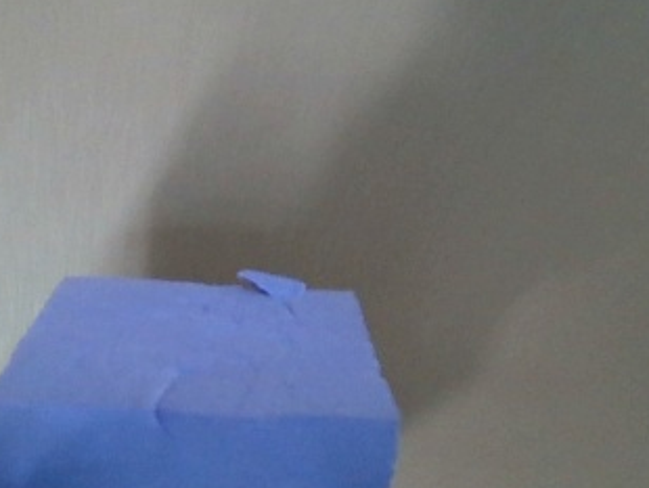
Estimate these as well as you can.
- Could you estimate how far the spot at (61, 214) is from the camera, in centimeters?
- The spot at (61, 214) sits about 20.2 centimeters away.
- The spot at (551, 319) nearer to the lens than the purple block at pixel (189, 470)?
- No.
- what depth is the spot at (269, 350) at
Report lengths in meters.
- 0.141 meters or so.
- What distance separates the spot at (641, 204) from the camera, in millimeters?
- The camera is 207 millimeters from the spot at (641, 204).
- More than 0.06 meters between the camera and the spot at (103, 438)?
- Yes.
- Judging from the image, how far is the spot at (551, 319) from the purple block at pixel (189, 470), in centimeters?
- About 12.2 centimeters, straight-line.
